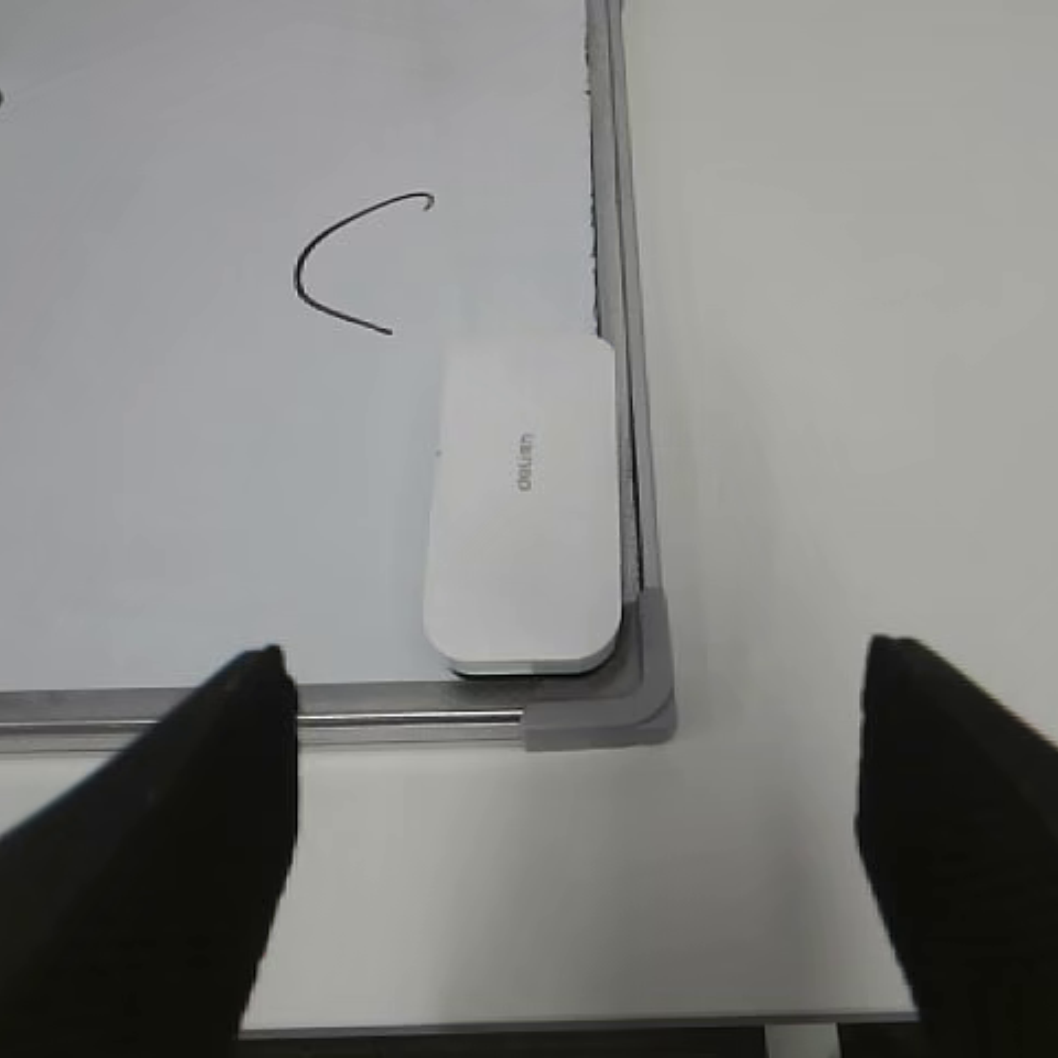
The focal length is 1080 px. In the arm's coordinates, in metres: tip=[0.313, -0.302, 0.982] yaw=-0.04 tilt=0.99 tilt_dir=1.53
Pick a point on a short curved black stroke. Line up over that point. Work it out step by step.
Short curved black stroke: at (411, 197)
Spot straight below the gripper: (562, 989)
Gap right in the picture ≈ -0.066 m
Gap up in the picture ≈ 0.320 m
Picture right, in the arm's axes = (cos(yaw), sin(yaw)) = (cos(-0.04), sin(-0.04)) = (0.999, -0.040)
Picture up, in the arm's axes = (-sin(yaw), cos(yaw)) = (0.040, 0.999)
Move = gap right * picture right + gap up * picture up = -0.066 * (0.999, -0.040) + 0.320 * (0.040, 0.999) = (-0.053, 0.322) m
New position = tip + move = (0.313, -0.302) + (-0.053, 0.322) = (0.260, 0.020) m
Distance to move = sqrt((-0.053)^2 + 0.322^2) = 0.326 m
Lined up already (within 0.02 m)? 0.326 >= 0.02, so no
